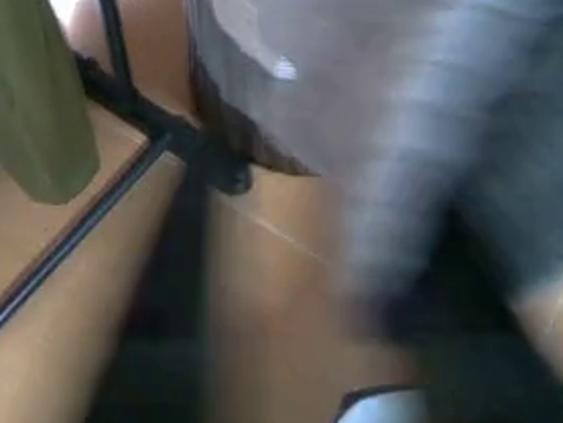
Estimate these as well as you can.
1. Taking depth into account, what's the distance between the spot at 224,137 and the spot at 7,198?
Approx. 10.8 inches
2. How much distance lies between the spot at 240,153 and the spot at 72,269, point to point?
Approx. 9.6 inches
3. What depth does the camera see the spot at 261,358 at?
Approx. 30.1 inches
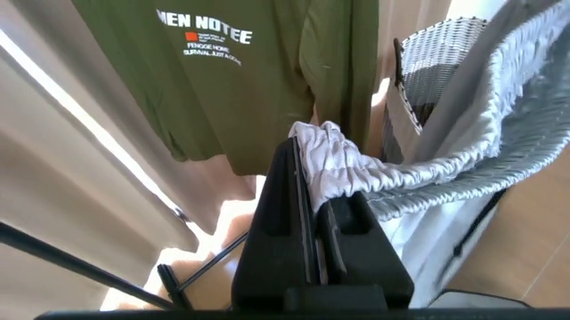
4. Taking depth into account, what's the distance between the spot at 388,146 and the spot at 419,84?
Approx. 10.9 inches
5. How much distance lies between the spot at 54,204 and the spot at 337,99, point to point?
Approx. 24.9 inches
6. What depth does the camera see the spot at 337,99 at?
Approx. 15.9 inches
